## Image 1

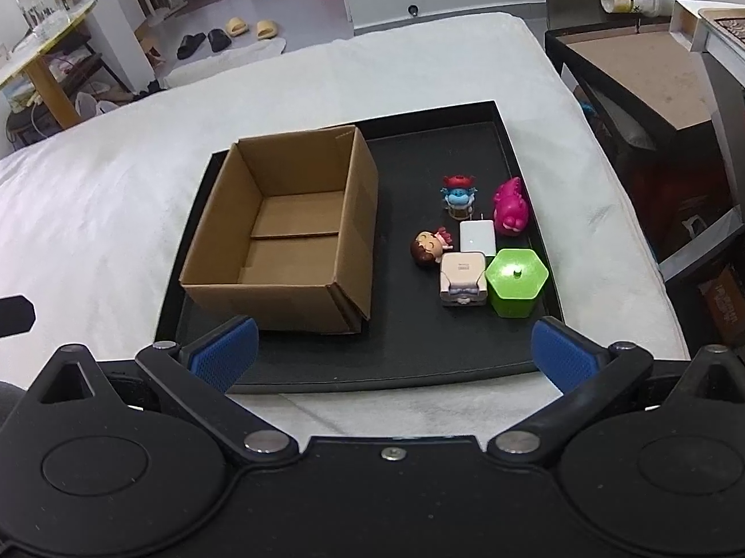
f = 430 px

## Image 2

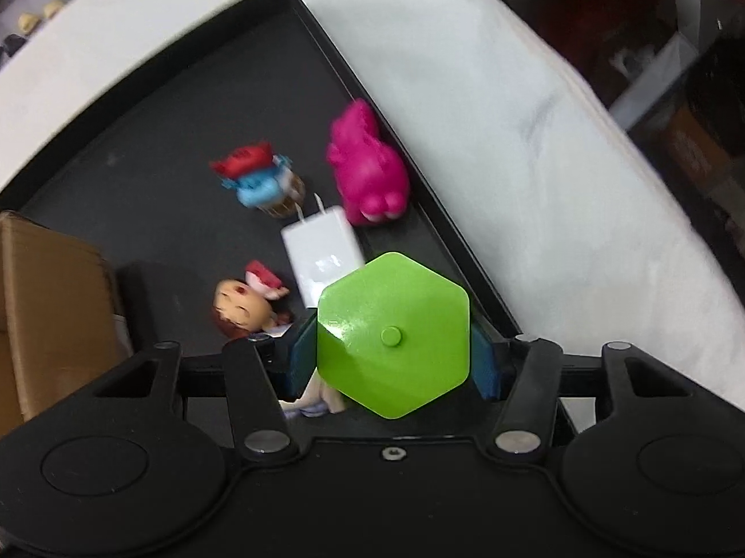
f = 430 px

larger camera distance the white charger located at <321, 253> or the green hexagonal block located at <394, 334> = white charger
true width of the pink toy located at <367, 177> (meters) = 0.034
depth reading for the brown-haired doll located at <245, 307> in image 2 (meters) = 0.193
